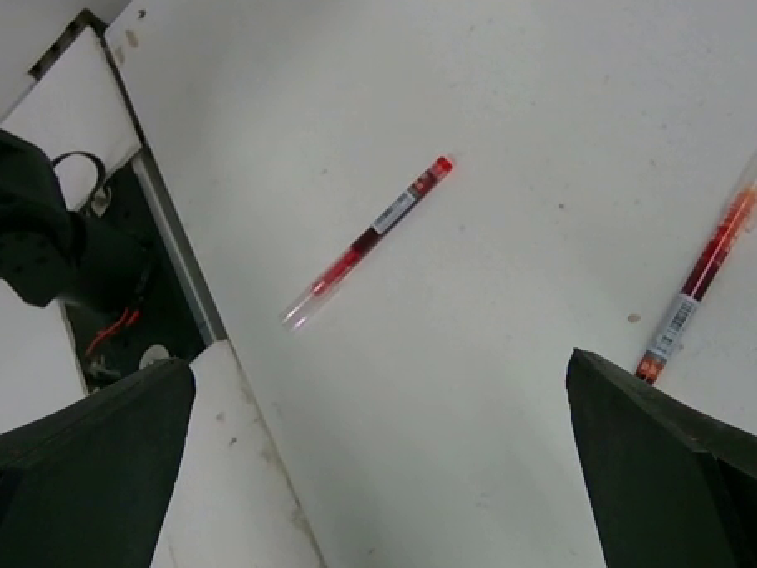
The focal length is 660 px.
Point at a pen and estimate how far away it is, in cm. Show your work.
Pixel: (322, 288)
Edges: (285, 325), (449, 161)
Size in the image = √((449 - 285)² + (325 - 161)²) = 232 px
Physical size ≈ 14.2 cm
Depth = focal length · physical size / size in the image = 660 · 14.2 / 232 = 40.4 cm
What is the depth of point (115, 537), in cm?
10.9
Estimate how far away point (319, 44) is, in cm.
46.6
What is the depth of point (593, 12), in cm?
36.2
